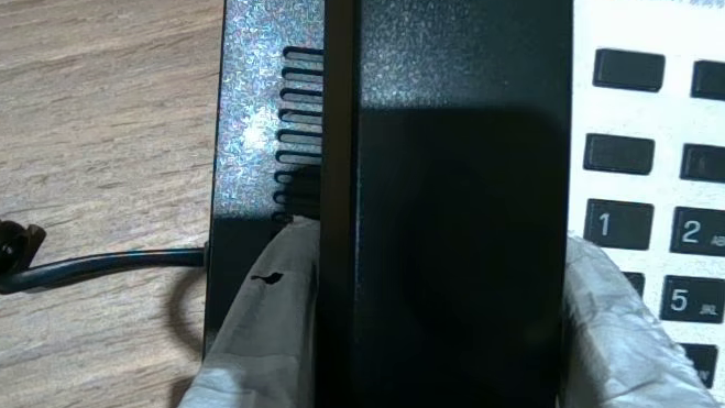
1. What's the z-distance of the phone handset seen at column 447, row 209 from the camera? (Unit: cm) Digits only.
9.4
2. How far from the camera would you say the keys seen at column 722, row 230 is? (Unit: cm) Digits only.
15.4
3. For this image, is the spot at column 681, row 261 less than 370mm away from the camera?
Yes.
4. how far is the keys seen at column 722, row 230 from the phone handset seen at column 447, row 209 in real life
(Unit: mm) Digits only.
91
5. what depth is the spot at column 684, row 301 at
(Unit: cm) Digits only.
15.3
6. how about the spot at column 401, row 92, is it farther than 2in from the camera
Yes.
